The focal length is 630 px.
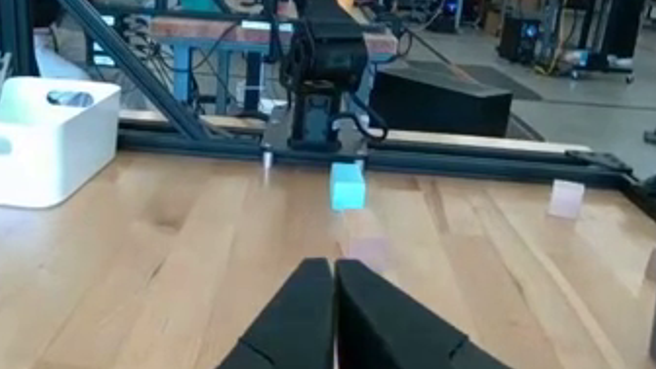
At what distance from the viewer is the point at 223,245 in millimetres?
537

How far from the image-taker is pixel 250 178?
698 millimetres

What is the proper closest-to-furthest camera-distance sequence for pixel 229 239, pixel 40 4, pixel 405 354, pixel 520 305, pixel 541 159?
pixel 405 354 → pixel 520 305 → pixel 229 239 → pixel 40 4 → pixel 541 159

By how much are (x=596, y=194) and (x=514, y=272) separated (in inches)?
10.80

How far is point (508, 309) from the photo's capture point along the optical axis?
0.49 metres

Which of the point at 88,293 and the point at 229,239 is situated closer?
the point at 88,293

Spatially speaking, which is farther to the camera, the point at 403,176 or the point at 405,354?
the point at 403,176

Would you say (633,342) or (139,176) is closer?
(633,342)

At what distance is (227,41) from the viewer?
205.9 cm

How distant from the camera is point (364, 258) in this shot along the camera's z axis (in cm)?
54.2

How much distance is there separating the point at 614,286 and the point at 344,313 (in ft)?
1.67

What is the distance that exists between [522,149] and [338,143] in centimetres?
29.4

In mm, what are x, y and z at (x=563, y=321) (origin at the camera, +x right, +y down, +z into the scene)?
(174, 102, 481)

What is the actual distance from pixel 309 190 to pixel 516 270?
9.06 inches

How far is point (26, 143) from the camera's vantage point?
55.2 centimetres

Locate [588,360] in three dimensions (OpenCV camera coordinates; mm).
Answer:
(174, 118, 435)

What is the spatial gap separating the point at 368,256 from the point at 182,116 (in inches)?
13.28

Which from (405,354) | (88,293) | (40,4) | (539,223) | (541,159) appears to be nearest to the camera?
(405,354)

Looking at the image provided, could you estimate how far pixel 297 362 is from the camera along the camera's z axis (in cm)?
6.8

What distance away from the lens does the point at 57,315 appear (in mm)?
412

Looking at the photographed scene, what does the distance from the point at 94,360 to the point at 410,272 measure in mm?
264

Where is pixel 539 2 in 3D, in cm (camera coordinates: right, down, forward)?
(155.7, -134.4, 478.0)

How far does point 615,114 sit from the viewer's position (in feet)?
14.46
